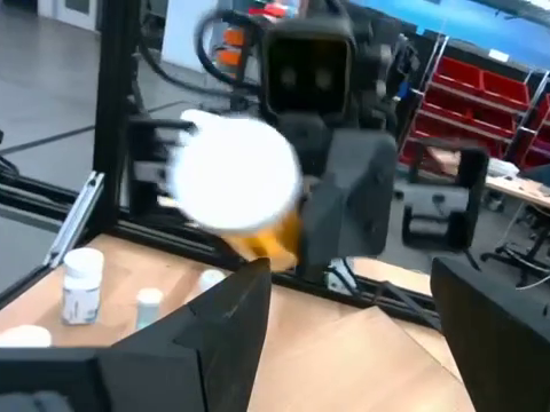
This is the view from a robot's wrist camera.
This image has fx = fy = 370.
Which direction should the gripper move sideways to line up with the bottle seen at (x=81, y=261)?
a) right
b) left
b
In the image, to move the bottle to the white cap seen at (x=29, y=335), is the direction down or up?
a) up
b) down
b
Moving left or right — which one takes the gripper toward the white cap seen at (x=29, y=335)?
a) right
b) left
b
